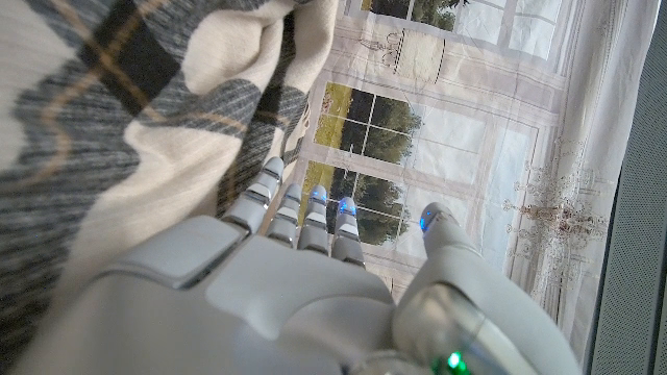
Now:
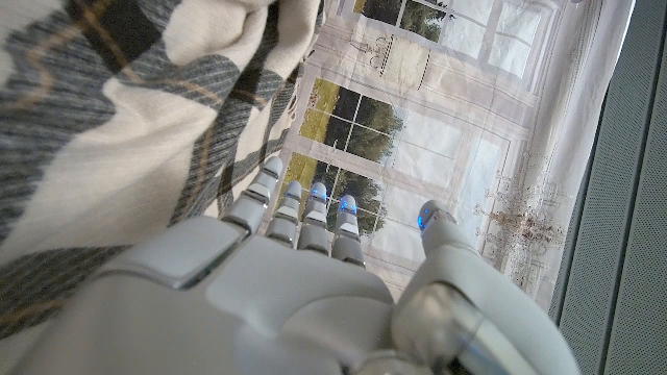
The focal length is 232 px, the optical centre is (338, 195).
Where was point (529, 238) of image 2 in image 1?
[567, 230]
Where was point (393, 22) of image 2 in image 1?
[403, 15]
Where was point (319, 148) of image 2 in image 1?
[335, 154]
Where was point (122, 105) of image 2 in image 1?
[145, 150]
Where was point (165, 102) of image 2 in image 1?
[189, 139]
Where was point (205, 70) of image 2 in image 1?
[228, 97]
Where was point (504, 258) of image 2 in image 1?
[541, 255]
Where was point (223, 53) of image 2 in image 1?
[244, 76]
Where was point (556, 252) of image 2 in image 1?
[598, 244]
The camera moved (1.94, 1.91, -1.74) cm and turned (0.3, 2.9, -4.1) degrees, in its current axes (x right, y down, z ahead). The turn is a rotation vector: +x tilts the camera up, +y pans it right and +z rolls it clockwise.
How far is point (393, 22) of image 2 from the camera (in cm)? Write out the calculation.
In image 1: (403, 15)
Lens distortion: small, but non-square pixels can throw off triangulation
Depth by eye ≈ 62.1 cm
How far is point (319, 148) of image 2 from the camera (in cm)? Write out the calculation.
In image 1: (335, 154)
Lens distortion: small
With the camera's turn undone = (335, 154) rotated by (-0.3, -2.9, 4.1) degrees = (326, 155)
Shift in x = 326 - 319 = 7 px, too small to triangulate
Depth by eye ≈ 59.7 cm
